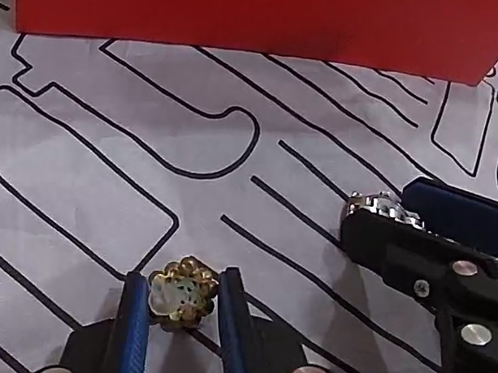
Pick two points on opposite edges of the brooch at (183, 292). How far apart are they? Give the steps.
Physical span ~ 1.9 cm
Edge pixels: (183, 258), (183, 327)
Apparent span = 327 - 258 = 69 px
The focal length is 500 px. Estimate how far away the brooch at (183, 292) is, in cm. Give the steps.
Depth = focal length * physical span / apparent span = 500 * 1.9 / 69 = 13.8 cm
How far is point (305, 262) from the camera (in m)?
0.15
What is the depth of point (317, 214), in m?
0.16
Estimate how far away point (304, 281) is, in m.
0.15
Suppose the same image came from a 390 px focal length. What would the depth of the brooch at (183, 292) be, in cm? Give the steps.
Depth = focal length * physical span / apparent span = 390 * 1.9 / 69 = 10.7 cm
